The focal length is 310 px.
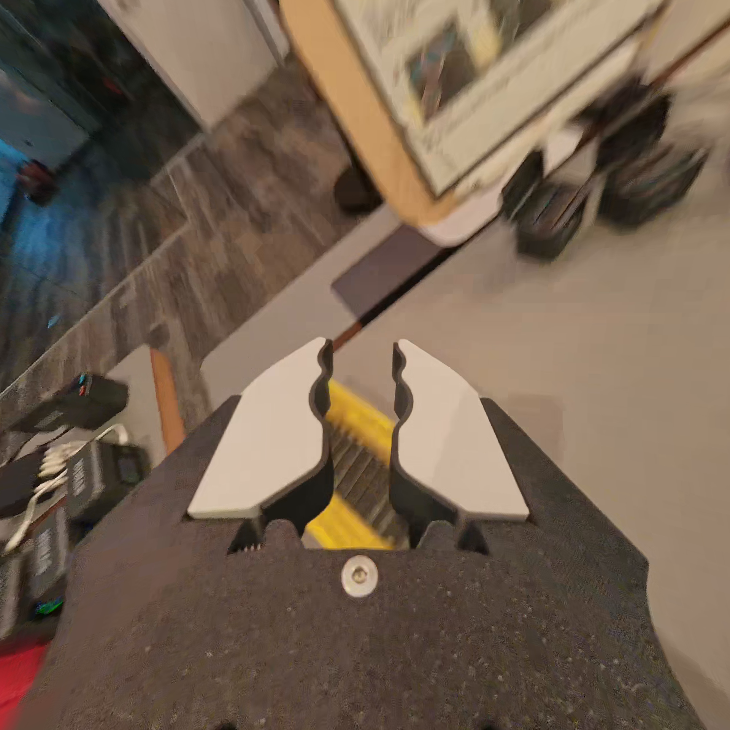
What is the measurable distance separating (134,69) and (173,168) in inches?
68.04

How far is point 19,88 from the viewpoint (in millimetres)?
3647

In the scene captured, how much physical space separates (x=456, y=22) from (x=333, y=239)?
140.7cm

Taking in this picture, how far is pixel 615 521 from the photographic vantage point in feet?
0.81

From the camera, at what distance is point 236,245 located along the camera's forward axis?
1959 mm

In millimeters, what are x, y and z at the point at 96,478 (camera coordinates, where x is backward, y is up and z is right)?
(-299, -111, -262)

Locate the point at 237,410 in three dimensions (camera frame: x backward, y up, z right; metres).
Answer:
(-0.087, -0.013, -0.036)

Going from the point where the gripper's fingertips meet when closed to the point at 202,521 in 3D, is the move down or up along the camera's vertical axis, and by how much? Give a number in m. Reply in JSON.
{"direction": "down", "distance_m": 0.040}

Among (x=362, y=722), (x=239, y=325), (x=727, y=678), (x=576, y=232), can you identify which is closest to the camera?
(x=362, y=722)

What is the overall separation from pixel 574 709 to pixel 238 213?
8.281ft

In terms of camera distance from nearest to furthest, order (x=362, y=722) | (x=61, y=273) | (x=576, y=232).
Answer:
(x=362, y=722) → (x=576, y=232) → (x=61, y=273)

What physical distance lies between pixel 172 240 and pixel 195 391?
152.0 centimetres

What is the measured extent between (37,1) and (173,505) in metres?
5.87

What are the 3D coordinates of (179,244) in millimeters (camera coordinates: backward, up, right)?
(-2304, 908, -1394)

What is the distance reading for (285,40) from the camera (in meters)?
2.84

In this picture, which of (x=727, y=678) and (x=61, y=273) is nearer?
(x=727, y=678)

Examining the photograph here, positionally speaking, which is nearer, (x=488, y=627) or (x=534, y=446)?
(x=488, y=627)

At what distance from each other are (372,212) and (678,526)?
159.8 centimetres

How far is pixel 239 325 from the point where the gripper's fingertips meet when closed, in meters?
1.64

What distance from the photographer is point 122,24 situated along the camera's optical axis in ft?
7.79

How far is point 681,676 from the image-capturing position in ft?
0.67

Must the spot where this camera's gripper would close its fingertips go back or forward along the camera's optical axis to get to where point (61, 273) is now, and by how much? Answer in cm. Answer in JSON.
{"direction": "forward", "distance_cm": 298.2}

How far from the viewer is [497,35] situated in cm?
26.9

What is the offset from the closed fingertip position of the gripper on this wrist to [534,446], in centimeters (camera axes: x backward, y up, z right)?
(6.6, -3.0, 4.4)

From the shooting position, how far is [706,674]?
20.1 cm

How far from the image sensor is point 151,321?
79.34 inches

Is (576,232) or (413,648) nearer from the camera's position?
(413,648)
